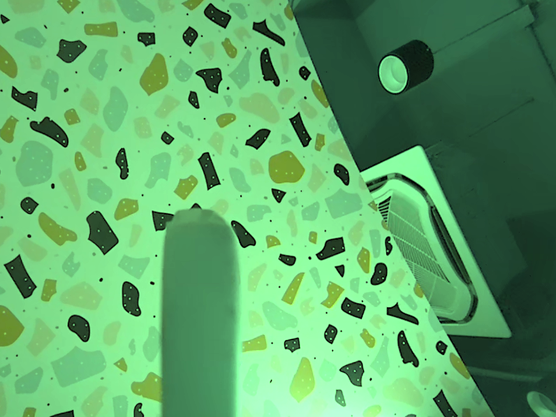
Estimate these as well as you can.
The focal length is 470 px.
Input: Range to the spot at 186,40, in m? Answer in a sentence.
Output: The distance between the lens and the spot at 186,40 is 0.749 m.
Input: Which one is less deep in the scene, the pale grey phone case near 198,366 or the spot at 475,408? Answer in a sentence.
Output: For the pale grey phone case near 198,366 versus the spot at 475,408, closer to the camera is the pale grey phone case near 198,366.
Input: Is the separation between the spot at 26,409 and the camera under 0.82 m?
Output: Yes
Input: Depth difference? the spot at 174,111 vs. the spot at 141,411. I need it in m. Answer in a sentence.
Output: With the spot at 141,411 set to zero depth, the spot at 174,111 sits at 0.099 m.
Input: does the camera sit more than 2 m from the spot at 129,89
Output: No
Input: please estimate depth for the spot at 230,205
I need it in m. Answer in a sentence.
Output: The estimated depth of the spot at 230,205 from the camera is 0.748 m.
